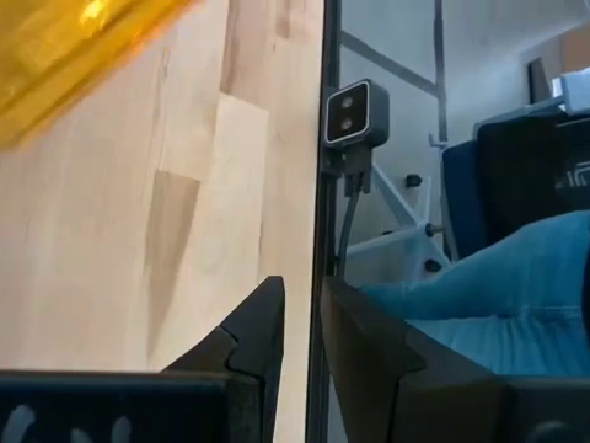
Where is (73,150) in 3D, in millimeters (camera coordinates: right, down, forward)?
(-127, -41, 220)

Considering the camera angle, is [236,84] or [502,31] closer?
[236,84]

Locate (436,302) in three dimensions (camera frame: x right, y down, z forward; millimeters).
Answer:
(304, 174, 873)

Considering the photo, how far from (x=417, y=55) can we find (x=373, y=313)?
7.390 feet

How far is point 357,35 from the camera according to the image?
1798 millimetres

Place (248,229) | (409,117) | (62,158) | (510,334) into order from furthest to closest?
(409,117), (510,334), (248,229), (62,158)

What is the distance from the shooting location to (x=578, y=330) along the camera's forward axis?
2.094ft

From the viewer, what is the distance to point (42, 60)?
21.6cm

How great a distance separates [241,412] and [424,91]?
2.234 metres

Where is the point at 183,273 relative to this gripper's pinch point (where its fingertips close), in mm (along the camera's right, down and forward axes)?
(-75, 13, 141)

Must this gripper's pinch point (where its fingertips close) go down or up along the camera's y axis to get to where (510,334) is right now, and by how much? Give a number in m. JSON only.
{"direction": "down", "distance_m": 0.177}

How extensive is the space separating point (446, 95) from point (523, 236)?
163.2cm

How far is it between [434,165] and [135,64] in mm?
1938

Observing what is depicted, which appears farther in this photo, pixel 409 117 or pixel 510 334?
pixel 409 117

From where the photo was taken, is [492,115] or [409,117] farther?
[492,115]

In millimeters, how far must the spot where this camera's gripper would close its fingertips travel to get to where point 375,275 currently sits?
1456

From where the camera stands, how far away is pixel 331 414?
0.307 m

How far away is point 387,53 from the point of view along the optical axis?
1.917m

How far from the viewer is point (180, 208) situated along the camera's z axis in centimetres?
25.5

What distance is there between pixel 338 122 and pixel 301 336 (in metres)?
0.171

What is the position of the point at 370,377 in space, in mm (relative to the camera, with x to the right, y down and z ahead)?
(13, 27, 70)

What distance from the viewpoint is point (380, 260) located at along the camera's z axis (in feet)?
5.088

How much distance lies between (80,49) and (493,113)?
105.88 inches

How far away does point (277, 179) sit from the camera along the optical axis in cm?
30.7

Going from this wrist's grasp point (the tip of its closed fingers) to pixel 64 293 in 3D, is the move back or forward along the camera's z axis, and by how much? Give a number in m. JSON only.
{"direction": "forward", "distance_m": 0.097}

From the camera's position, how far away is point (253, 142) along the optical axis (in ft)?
0.980

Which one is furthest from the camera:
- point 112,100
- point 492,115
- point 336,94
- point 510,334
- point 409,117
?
point 492,115
